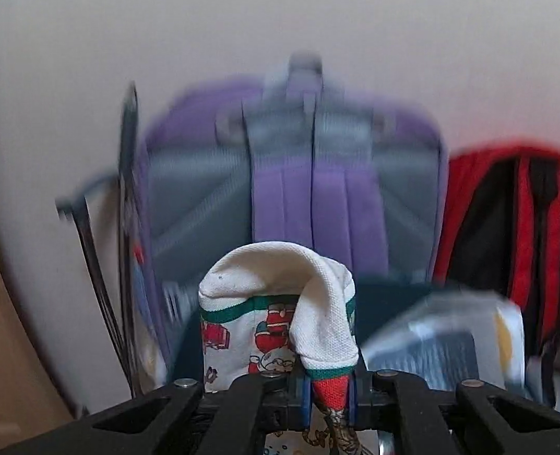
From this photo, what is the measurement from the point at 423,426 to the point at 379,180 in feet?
0.943

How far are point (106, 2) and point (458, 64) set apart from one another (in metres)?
0.459

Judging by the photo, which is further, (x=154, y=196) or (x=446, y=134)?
(x=446, y=134)

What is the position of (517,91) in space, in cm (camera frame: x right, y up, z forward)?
(32.7, 20.1, 45.5)

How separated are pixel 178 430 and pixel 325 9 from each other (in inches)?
18.39

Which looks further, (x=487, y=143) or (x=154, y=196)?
(x=487, y=143)

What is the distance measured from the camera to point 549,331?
48.3cm

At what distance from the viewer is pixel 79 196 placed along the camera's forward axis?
17.19 inches

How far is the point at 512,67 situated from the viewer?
1.441ft

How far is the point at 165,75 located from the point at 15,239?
0.366 metres

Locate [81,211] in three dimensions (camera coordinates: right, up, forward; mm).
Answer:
(-246, 23, 439)

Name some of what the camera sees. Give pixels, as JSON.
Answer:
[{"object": "patterned sock", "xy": [275, 310]}]

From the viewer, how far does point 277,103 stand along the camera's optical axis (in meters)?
0.305

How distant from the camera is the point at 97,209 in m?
0.512

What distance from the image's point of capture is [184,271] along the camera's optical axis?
36.3cm

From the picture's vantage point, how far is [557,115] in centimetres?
46.7

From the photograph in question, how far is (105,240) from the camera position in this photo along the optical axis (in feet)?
1.733

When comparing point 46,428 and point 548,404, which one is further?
point 46,428
